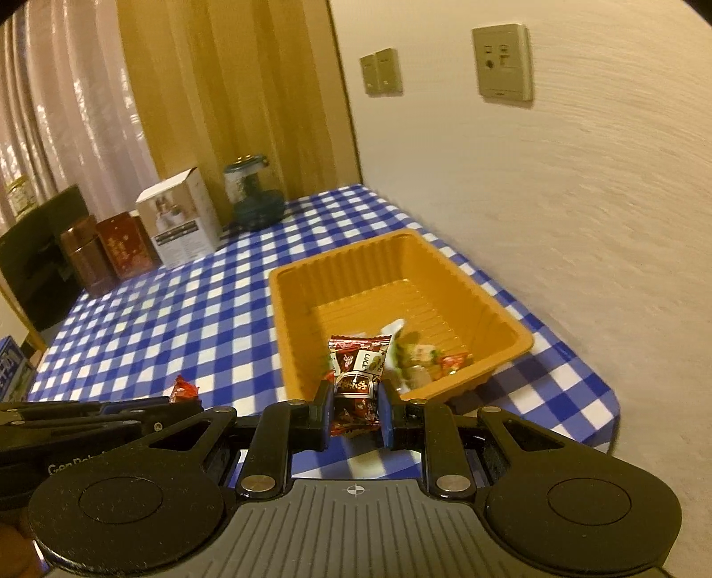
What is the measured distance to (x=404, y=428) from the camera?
0.091 meters

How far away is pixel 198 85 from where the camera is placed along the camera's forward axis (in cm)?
59.9

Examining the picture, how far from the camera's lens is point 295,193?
84.0 centimetres

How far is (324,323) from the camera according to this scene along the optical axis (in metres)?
0.442

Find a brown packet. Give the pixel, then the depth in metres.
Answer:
[356, 388], 0.141 metres

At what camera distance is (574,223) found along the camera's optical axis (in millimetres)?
270

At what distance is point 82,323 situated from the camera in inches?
23.13

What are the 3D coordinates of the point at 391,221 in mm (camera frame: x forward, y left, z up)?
(648, -76, 174)

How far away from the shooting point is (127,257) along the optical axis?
0.674m

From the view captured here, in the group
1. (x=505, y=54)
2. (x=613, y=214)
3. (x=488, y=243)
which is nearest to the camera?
(x=613, y=214)

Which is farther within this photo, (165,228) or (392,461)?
(165,228)

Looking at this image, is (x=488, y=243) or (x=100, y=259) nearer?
(x=488, y=243)

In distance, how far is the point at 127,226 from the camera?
634 millimetres

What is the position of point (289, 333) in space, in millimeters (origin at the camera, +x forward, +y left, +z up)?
(349, 68, -27)

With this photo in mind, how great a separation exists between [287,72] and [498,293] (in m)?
0.697

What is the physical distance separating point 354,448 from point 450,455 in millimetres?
245

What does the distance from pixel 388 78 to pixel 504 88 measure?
1.005ft

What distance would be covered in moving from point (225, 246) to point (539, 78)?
2.235 ft
